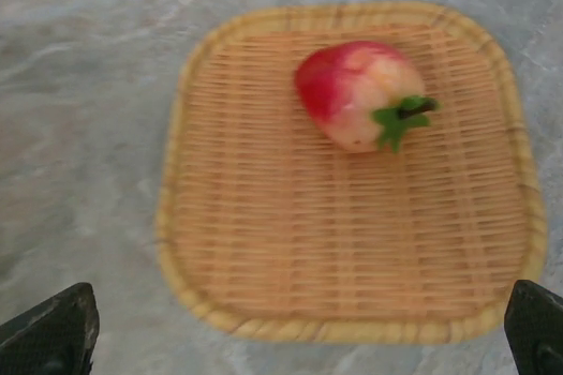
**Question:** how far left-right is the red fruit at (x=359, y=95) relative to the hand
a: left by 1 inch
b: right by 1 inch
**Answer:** b

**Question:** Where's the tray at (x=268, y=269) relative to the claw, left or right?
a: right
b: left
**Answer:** b

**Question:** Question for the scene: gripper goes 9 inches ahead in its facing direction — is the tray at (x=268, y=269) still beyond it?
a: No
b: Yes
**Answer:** a

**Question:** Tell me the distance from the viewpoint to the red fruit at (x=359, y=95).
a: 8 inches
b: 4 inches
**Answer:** a

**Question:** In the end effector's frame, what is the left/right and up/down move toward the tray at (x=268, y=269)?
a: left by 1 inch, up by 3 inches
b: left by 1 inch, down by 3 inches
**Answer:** b

